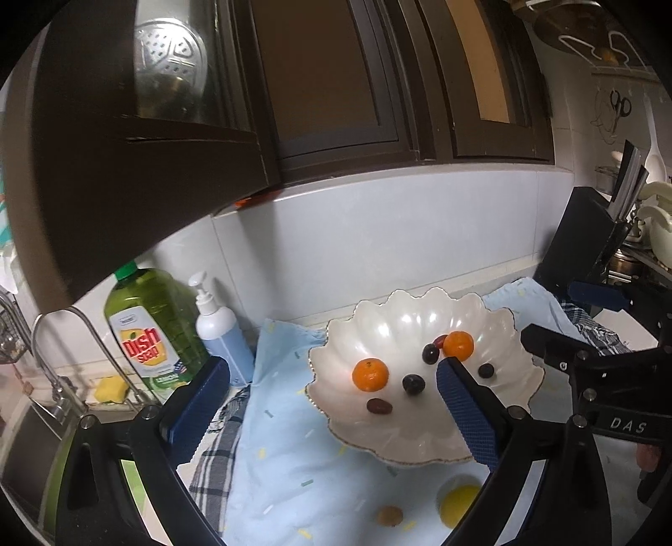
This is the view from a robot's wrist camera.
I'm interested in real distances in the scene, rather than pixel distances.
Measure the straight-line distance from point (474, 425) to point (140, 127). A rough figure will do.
20 cm
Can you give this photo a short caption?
Gripper over a kitchen counter with fruit
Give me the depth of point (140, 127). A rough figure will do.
9 cm
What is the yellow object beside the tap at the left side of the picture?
A sponge
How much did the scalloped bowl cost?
The photo doesn't show its price.
